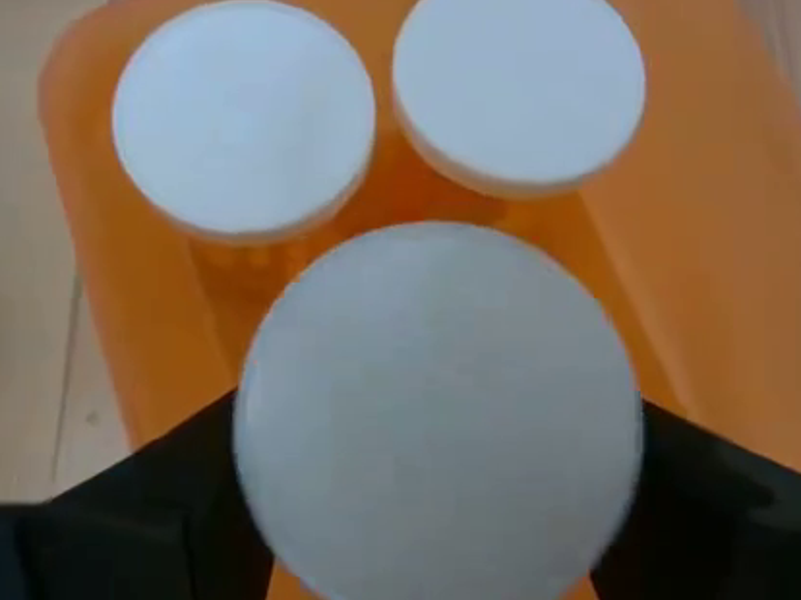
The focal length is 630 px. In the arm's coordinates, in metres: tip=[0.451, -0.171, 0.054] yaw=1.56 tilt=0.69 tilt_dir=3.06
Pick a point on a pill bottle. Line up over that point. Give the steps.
Pill bottle: pixel (434, 419)
Spot straight below the gripper: (424, 390)
Offset right in the picture ≈ -0.005 m
Offset up in the picture ≈ -0.010 m
Picture right, in the arm's axes = (cos(yaw), sin(yaw)) = (cos(1.56), sin(1.56)) = (0.011, 1.000)
Picture up, in the arm's axes = (-sin(yaw), cos(yaw)) = (-1.000, 0.011)
Move = offset right × picture right + offset up × picture up = -0.005 × (0.011, 1.000) + (-0.010) × (-1.000, 0.011) = (0.010, -0.005) m
New position = tip + move = (0.451, -0.171) + (0.010, -0.005) = (0.461, -0.176) m
Length of the move = √(0.010² + (-0.005)²) = 0.011 m
Already lined up (within 0.02 m)? 0.011 < 0.02, so yes
